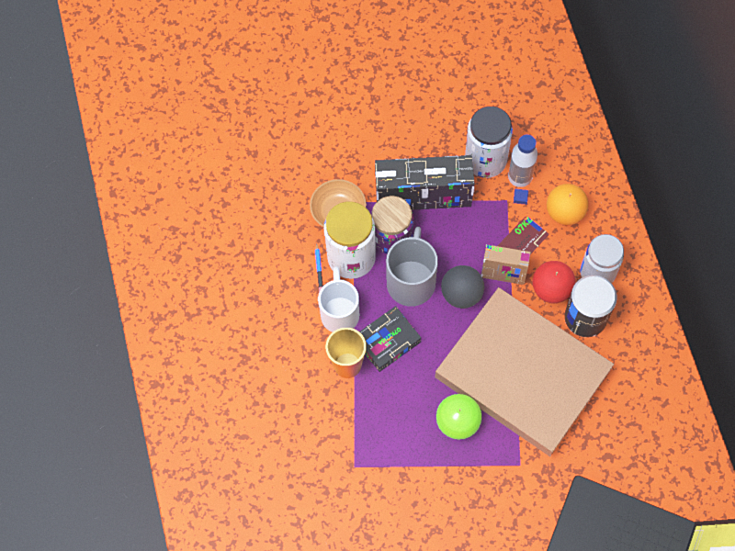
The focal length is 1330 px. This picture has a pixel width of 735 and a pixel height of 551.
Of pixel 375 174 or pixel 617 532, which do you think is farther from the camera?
pixel 375 174

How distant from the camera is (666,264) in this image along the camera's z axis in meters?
2.81

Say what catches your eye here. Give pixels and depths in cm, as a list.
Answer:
- mug (338, 304): 229.3 cm

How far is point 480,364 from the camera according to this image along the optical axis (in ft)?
7.27

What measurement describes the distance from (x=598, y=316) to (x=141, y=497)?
1.18m

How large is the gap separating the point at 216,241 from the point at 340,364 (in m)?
0.36

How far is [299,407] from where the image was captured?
2.23m

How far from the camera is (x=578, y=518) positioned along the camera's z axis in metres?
2.14

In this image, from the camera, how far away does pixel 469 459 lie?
219.3cm

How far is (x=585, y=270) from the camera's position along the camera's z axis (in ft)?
7.44

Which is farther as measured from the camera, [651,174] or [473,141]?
[651,174]

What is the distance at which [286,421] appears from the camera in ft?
7.30

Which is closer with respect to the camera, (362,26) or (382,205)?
(382,205)

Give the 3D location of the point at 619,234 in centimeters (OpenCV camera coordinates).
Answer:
(44.4, -7.2, 233.9)

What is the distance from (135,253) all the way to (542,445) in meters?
0.78

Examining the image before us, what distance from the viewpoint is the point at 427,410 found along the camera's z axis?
2.23 metres

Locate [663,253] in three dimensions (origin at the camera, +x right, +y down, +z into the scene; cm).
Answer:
(62.8, -4.8, 281.3)

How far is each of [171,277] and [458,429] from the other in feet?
1.89
